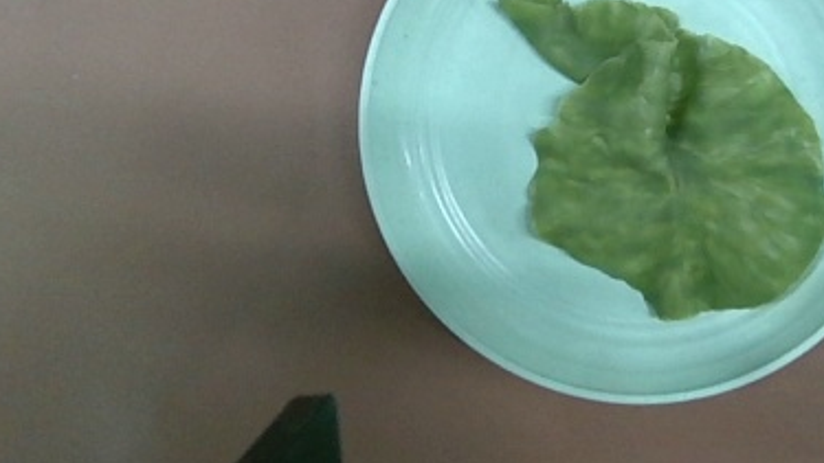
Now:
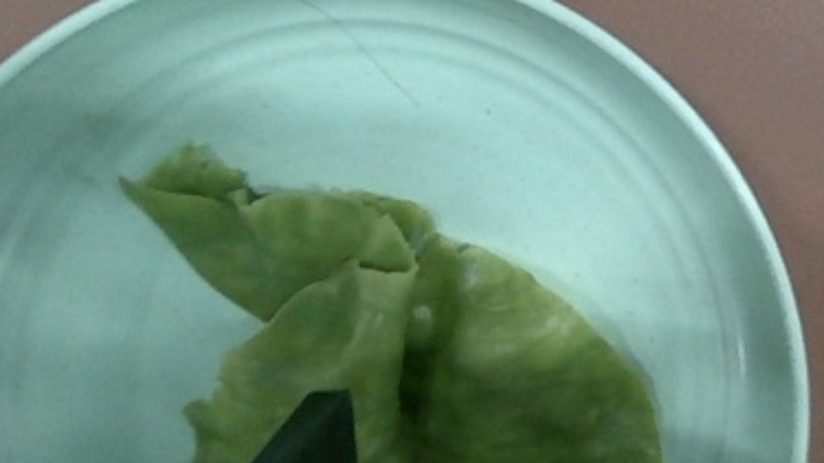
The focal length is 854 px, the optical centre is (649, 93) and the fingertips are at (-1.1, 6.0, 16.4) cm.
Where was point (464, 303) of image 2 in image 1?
[702, 68]
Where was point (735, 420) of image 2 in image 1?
out of view
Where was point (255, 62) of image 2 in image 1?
out of view
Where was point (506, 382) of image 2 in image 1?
[730, 114]
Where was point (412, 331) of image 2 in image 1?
[669, 86]
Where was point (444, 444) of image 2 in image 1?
[692, 151]
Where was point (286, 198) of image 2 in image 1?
[598, 2]
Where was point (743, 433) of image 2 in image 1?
out of view
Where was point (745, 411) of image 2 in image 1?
out of view
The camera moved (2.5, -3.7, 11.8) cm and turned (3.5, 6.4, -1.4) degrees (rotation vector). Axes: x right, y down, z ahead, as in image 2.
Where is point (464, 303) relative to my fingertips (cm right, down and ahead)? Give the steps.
Same point in image 1: (702, 68)
Lens distortion: small
With the camera's turn undone = (702, 68) rotated by (-3.5, -6.4, 1.4) degrees = (606, 120)
Parallax in y = 120 - 303 = -183 px
Pixels from centre = 120 - 93 = 27 px
Depth = (focal length × move down - pixels from centre × move ahead) / parallax = (854 × (-3.7) - 27 × 11.8) / (-183) = (-3159.8 - 318.6) / (-183) = -3478.4 / (-183) = 19.0 cm
Right of the camera = (x - centre x) × depth / focal length = (464 - 649) × 19.0 / 854 = -4.1 cm
Down from the camera = (y - centre y) × depth / focal length = (303 - 93) × 19.0 / 854 = 4.7 cm
Offset = (right, down, depth) - fingertips = (-4.1, 4.7, 19.0) - (-1.1, 6.0, 16.4) = (-3.0, -1.3, 2.6) cm
Between the fingers? no
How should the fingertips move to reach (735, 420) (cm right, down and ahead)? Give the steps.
Same point in image 1: out of view, so can't triangulate
Estimated depth ≈ 19.5 cm
Right of the camera = (x - centre x) × depth / focal length = (735 - 649) × 19.5 / 854 = 2.0 cm
Down from the camera = (y - centre y) × depth / focal length = (420 - 93) × 19.5 / 854 = 7.5 cm
Offset = (right, down, depth) - fingertips = (2.0, 7.5, 19.5) - (-1.1, 6.0, 16.4) = (3.1, 1.5, 3.1) cm
Between the fingers? no
